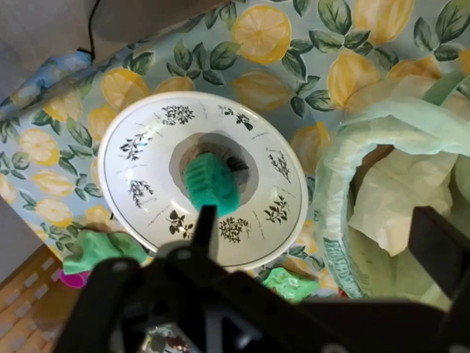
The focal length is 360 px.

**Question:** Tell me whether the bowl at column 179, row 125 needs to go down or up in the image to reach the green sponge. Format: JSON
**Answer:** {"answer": "down"}

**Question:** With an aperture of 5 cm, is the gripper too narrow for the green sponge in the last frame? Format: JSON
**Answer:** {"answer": true}

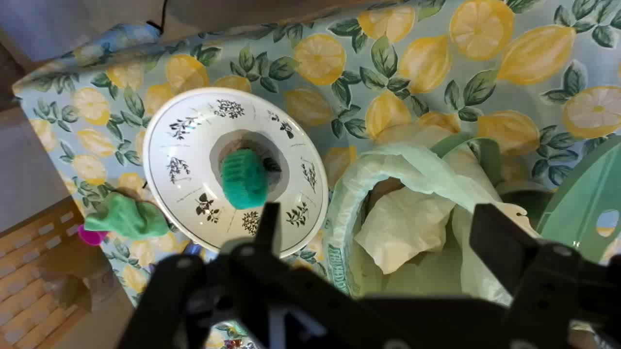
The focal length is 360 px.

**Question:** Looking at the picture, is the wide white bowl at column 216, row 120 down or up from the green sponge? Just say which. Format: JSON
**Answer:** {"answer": "up"}

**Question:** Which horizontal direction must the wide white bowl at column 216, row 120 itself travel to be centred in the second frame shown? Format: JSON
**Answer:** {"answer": "right"}

